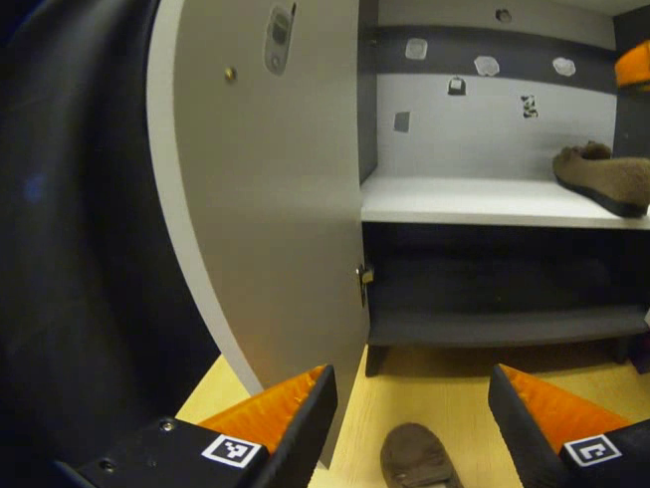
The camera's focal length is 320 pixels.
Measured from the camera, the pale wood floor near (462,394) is 16 inches away.
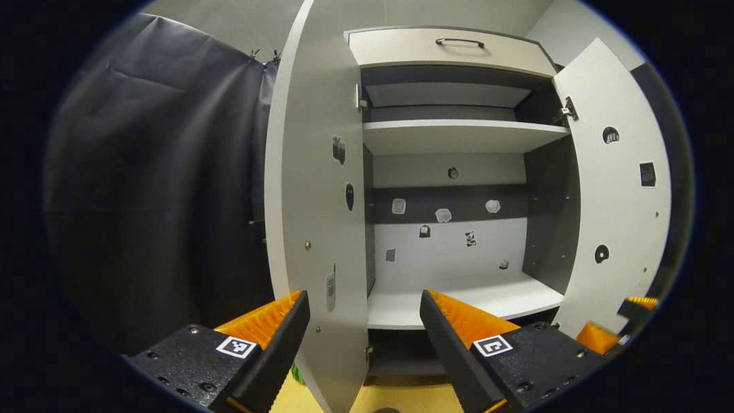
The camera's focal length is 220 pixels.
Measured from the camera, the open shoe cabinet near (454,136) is 17 inches away.
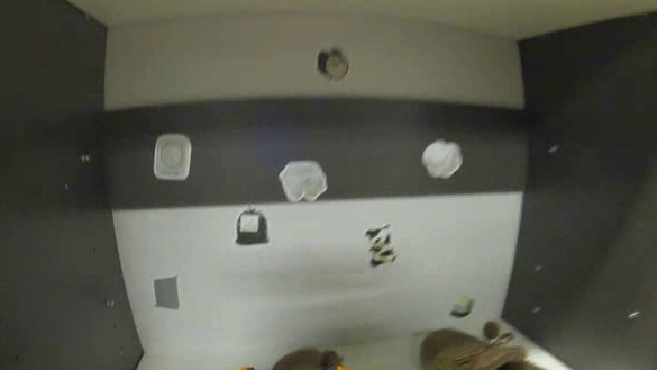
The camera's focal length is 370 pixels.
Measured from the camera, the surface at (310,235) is 14 inches away.
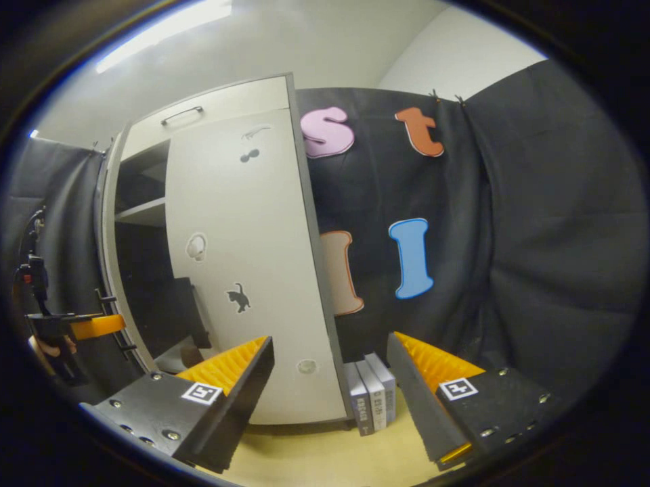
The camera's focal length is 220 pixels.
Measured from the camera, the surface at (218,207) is 14 inches away.
